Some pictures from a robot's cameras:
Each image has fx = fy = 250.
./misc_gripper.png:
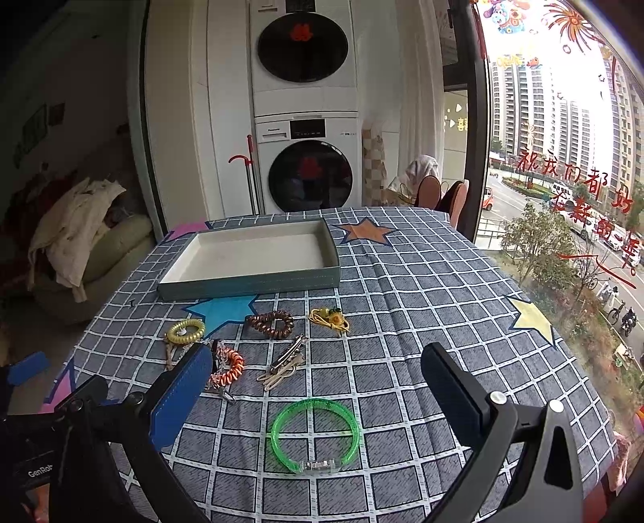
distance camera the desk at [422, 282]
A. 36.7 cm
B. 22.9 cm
A
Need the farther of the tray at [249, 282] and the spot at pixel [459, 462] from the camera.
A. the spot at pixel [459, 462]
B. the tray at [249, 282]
B
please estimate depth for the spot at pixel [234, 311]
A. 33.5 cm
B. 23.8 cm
A
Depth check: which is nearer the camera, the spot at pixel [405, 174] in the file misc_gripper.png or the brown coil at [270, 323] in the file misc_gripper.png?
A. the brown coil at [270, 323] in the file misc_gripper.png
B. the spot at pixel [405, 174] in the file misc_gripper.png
A
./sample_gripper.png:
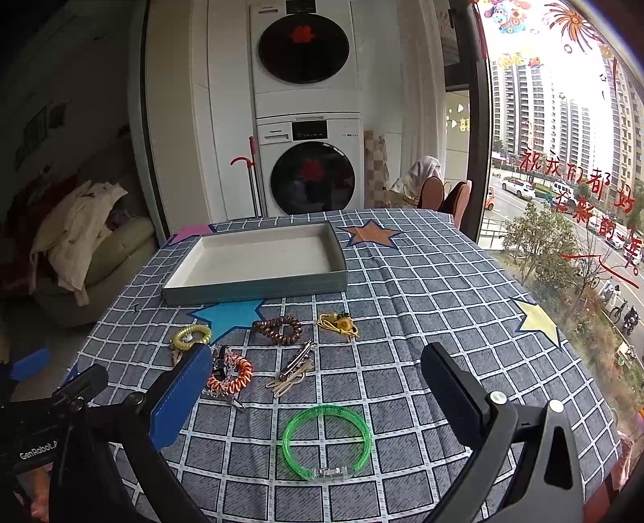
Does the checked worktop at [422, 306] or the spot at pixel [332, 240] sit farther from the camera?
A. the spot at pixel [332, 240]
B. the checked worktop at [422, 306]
A
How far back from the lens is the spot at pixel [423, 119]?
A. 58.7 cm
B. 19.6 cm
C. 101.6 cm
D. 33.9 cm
C
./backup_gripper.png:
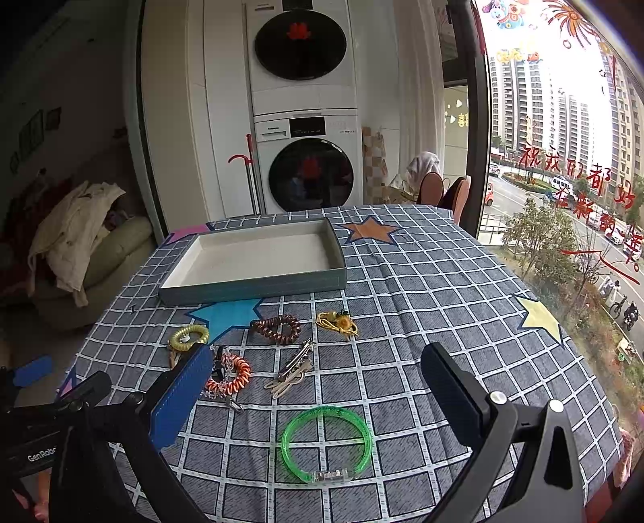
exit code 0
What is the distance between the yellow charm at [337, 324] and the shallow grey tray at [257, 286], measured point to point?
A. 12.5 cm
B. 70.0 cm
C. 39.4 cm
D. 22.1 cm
A
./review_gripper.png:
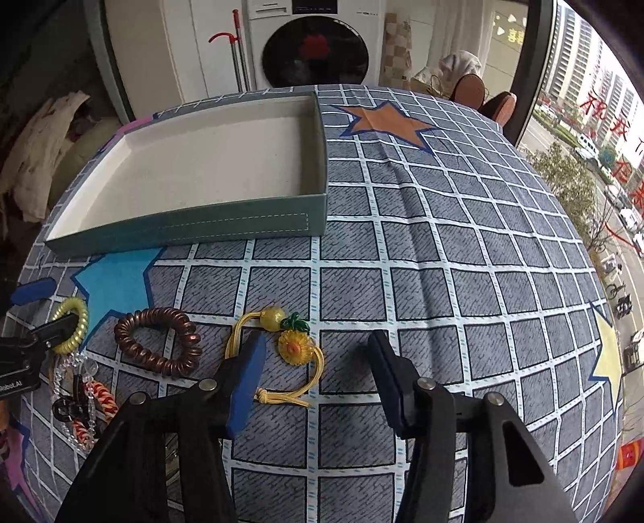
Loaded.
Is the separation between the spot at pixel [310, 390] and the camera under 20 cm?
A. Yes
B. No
A
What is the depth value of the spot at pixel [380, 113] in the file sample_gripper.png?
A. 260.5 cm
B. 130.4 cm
B
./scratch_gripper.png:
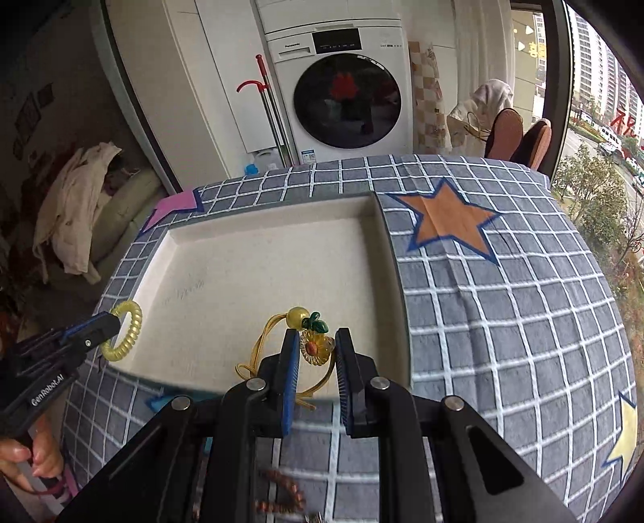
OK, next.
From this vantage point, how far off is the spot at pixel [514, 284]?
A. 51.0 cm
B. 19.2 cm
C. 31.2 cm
B
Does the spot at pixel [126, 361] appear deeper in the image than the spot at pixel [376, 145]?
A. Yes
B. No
B
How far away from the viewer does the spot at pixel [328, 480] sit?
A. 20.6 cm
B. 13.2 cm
B
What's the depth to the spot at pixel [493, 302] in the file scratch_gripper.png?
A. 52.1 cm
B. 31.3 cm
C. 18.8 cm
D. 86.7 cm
C
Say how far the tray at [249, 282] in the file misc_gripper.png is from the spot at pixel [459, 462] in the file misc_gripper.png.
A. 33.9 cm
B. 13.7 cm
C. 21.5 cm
A
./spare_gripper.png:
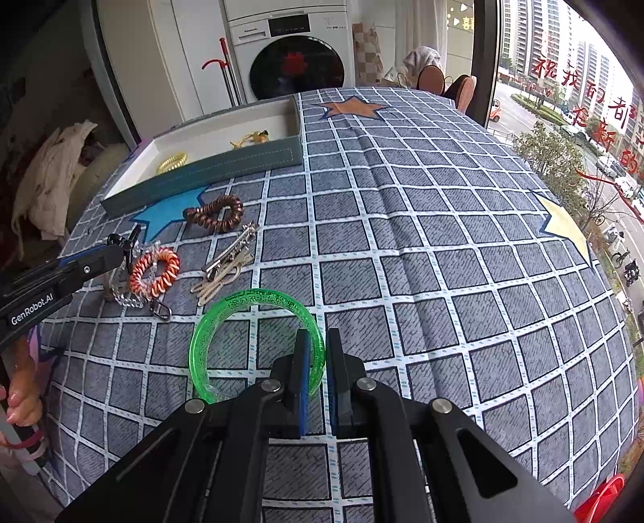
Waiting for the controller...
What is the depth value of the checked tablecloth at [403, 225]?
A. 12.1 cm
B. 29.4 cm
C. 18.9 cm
C
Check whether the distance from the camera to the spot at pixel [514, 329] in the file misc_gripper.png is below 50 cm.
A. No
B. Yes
B
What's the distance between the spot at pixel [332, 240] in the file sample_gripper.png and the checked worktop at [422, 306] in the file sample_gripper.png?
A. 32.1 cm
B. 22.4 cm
B
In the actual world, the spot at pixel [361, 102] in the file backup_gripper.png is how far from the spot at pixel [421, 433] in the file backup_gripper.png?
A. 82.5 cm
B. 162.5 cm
B
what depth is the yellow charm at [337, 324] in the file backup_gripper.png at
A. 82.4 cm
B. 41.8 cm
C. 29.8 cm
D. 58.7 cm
C
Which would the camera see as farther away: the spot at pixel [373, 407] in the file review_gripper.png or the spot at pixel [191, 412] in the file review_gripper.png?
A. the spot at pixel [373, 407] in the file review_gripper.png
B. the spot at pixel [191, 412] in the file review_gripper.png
A
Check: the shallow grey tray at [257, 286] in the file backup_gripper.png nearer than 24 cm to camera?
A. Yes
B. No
B
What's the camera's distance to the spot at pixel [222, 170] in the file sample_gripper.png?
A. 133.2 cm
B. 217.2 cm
A
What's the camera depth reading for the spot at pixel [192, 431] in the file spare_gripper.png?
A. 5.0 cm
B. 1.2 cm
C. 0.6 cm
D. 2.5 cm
A
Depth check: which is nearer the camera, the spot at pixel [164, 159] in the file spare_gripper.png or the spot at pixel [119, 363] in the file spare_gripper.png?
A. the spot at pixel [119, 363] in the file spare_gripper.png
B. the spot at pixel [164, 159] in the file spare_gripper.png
A
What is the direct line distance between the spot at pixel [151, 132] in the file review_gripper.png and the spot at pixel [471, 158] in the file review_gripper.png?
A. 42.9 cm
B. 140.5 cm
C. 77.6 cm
A
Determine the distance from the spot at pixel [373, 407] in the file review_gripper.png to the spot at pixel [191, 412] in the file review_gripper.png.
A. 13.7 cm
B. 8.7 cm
B
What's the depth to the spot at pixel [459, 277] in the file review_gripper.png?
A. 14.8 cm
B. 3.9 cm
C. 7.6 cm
A
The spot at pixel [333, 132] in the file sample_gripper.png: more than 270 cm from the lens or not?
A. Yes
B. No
B
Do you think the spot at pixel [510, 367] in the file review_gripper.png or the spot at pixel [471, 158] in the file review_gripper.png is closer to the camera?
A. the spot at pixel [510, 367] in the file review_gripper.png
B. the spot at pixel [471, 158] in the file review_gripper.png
A
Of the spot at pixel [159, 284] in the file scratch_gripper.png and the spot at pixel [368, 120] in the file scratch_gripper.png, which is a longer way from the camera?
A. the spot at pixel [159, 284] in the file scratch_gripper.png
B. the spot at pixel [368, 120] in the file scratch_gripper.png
B
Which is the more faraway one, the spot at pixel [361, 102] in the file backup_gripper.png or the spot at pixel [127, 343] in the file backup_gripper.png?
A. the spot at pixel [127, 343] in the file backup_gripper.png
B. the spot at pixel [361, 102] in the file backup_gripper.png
B
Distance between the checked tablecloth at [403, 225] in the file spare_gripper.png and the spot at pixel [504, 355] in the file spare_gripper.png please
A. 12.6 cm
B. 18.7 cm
A
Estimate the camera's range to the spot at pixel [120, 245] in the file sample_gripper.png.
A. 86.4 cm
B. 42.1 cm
A
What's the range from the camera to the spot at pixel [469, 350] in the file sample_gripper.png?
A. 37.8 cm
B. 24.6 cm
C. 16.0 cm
B
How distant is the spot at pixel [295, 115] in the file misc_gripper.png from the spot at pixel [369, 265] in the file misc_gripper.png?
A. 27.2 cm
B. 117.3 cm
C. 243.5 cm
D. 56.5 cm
B
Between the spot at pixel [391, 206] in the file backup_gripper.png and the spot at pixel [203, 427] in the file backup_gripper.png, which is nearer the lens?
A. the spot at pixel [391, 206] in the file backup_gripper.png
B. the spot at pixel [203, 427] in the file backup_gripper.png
B
